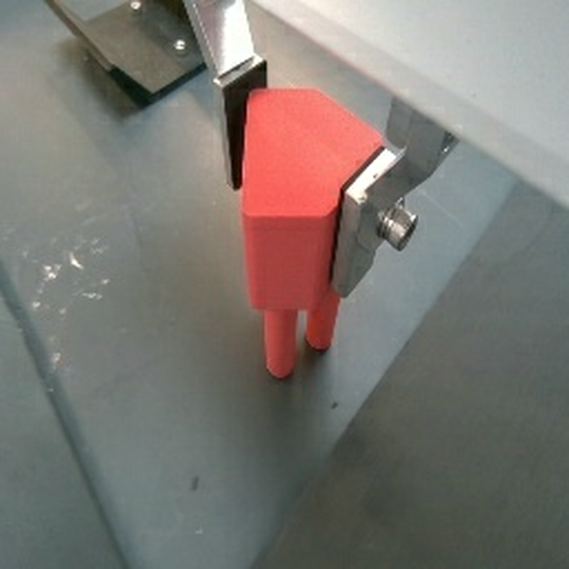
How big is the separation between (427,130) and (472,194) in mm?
194

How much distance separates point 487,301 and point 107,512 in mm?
204

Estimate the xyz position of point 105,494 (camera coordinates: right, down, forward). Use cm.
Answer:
(-8.4, 7.6, 16.6)

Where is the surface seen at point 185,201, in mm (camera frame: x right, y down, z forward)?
(-66, -44, 247)

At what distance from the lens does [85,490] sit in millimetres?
156

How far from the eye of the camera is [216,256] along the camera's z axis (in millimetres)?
227

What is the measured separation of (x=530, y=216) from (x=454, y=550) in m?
0.173

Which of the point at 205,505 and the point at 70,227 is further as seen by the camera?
the point at 70,227

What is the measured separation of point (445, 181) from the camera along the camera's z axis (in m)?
0.262

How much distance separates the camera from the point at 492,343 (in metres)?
0.156

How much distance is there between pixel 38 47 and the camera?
32.5 centimetres

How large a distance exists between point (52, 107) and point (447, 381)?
331 millimetres

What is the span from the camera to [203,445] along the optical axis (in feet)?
0.581

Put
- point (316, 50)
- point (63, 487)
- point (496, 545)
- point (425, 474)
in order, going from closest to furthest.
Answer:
1. point (496, 545)
2. point (425, 474)
3. point (63, 487)
4. point (316, 50)

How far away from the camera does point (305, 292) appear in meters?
0.125

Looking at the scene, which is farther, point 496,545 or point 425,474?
point 425,474

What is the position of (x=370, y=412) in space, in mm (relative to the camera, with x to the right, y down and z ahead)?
(45, 47, 171)

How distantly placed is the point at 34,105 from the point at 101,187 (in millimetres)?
104

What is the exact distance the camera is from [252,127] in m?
0.123

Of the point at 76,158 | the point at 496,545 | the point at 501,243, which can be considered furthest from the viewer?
the point at 76,158

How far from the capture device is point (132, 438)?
178mm

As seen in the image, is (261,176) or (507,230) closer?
(261,176)

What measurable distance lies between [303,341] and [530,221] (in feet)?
0.483
